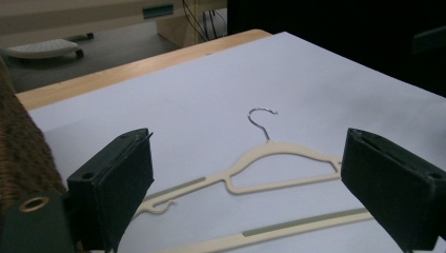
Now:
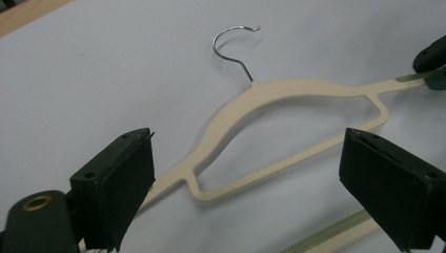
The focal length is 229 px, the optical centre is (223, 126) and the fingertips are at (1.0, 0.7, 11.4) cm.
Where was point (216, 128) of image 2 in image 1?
[245, 159]
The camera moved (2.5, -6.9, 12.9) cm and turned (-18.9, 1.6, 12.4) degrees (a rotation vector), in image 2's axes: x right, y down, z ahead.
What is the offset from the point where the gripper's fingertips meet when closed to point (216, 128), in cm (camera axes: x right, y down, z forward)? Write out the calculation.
In image 1: (245, 159)
Lens distortion: small
Corrected for the turn = (245, 159) rotated by (18.9, -1.6, -12.4) degrees = (237, 78)
Shift in y = 78 - 128 = -50 px
Pixels from centre = 78 - 126 = -48 px
Depth = (focal length * move down - pixels from centre * move ahead) / shift = (229 * (-6.9) - (-48) * 12.9) / (-50) = (-1580.1 - (-619.2)) / (-50) = -960.9 / (-50) = 19.2 cm
Right of the camera = (x - centre x) * depth / focal length = (216 - 223) * 19.2 / 229 = -0.6 cm
Down from the camera = (y - centre y) * depth / focal length = (128 - 126) * 19.2 / 229 = 0.2 cm
From the fingertips = (right, down, depth) - fingertips = (-0.6, 0.2, 19.2) - (1.0, 0.7, 11.4) = (-1.6, -0.5, 7.8) cm
If I closed now, would that point be between the fingertips? no
